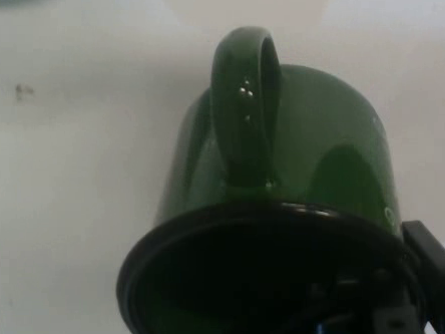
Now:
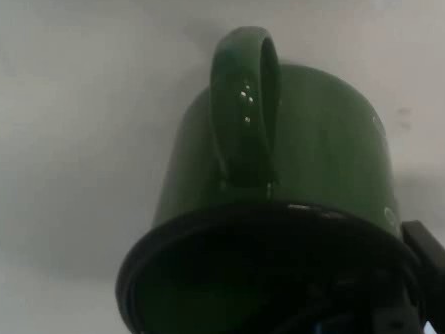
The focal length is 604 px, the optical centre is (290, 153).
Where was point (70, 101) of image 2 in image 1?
[116, 110]
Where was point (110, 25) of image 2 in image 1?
[142, 52]
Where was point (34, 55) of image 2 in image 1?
[89, 78]
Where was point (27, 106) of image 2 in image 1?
[85, 116]
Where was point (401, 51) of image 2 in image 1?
[347, 53]
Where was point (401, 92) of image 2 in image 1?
[351, 83]
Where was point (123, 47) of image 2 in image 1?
[152, 67]
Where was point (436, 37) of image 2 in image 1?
[370, 40]
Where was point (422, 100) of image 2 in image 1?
[367, 87]
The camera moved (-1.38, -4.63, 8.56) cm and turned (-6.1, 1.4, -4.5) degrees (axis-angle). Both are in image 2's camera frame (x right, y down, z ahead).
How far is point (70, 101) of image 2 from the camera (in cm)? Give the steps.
Same point in image 1: (116, 110)
Lens distortion: small
With the camera's turn undone = (116, 110) rotated by (6.1, -1.4, 4.5) degrees = (104, 30)
Parallax in y = 30 - 101 = -71 px
Pixels from centre = 30 - 153 = -123 px
Depth = (focal length × move down - pixels from centre × move ahead) / parallax = (604 × (-4.63) - (-123) × 8.56) / (-71) = (-2796.52 - (-1052.88)) / (-71) = -1743.64 / (-71) = 24.6 cm
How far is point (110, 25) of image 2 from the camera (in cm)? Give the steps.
Same point in image 1: (142, 52)
Lens distortion: small
With the camera's turn undone = (142, 52) rotated by (6.1, -1.4, 4.5) degrees = (134, -29)
Parallax in y = -29 - 25 = -54 px
Pixels from centre = -29 - 153 = -182 px
Depth = (focal length × move down - pixels from centre × move ahead) / parallax = (604 × (-4.63) - (-182) × 8.56) / (-54) = (-2796.52 - (-1557.92)) / (-54) = -1238.6 / (-54) = 22.9 cm
